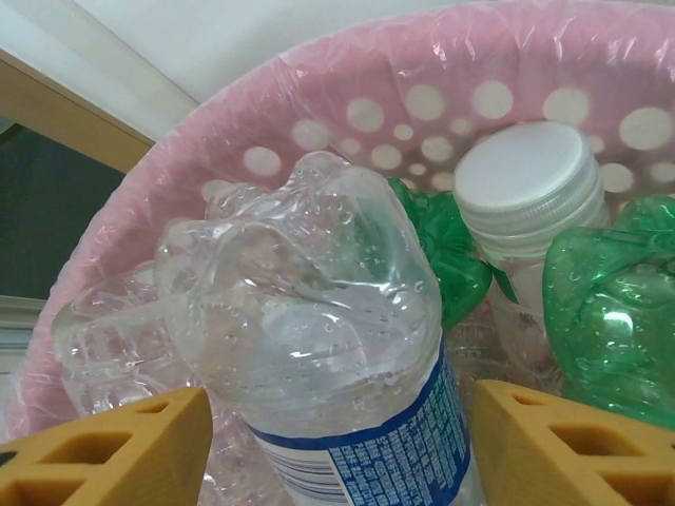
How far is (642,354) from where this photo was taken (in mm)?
97

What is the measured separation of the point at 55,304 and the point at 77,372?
1.03 inches

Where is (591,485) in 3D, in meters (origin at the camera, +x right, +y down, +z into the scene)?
(0.034, 0.031, 0.053)

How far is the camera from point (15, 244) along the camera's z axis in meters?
1.730

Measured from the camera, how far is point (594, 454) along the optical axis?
2.78 inches

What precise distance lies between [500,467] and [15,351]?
0.512m

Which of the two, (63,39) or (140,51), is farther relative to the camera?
(140,51)

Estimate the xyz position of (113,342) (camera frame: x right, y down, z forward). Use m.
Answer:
(-0.084, 0.035, 0.155)

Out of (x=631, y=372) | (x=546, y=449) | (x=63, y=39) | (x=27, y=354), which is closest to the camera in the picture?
(x=546, y=449)

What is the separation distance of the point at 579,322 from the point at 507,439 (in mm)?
47

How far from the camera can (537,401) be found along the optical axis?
0.255ft

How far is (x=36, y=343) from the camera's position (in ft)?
0.461

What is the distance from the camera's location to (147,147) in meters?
0.403

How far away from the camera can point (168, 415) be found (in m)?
0.075

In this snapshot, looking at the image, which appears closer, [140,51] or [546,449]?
[546,449]

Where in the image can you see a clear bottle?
[316, 348]

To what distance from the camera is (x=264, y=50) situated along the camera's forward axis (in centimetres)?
36.5
